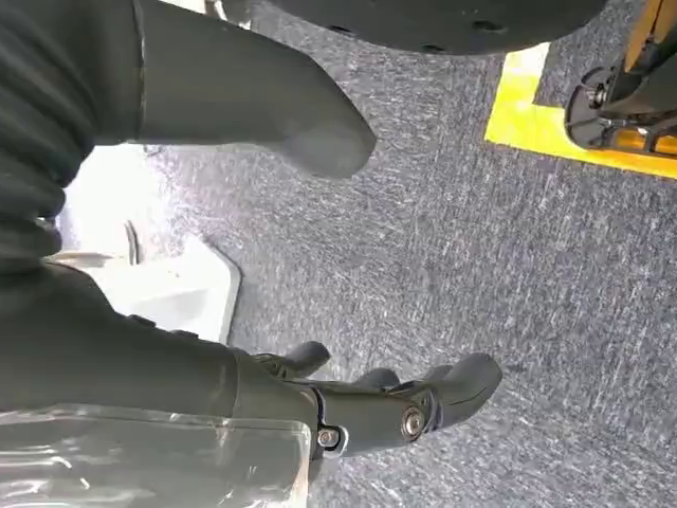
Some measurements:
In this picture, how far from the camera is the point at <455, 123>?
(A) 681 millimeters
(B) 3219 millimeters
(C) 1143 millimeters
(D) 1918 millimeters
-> A
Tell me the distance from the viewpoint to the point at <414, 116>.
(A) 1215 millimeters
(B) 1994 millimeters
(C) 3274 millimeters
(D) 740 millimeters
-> D
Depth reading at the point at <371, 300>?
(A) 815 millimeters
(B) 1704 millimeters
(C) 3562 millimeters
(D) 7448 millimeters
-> A
